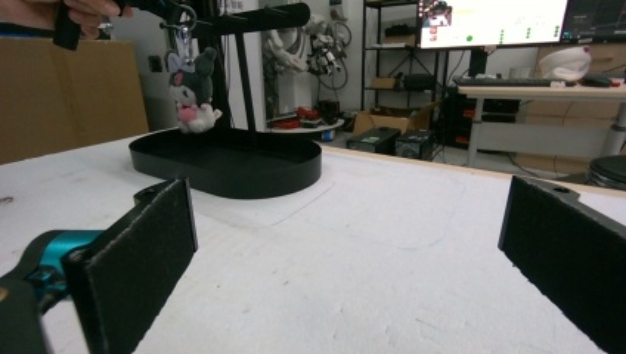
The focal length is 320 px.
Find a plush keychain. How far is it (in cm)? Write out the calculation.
Location: (189, 74)
Opposite edges: (192, 63), (199, 131)
Span in the image = √((199 - 192)² + (131 - 63)²) = 68 px
Real span ≈ 10.2 cm
Depth = focal length × real span / span in the image = 320 × 10.2 / 68 = 48.0 cm
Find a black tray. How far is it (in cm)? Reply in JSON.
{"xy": [238, 164], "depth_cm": 44.5}
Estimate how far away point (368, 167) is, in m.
0.422
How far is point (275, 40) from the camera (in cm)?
273.7
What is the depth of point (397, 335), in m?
0.171
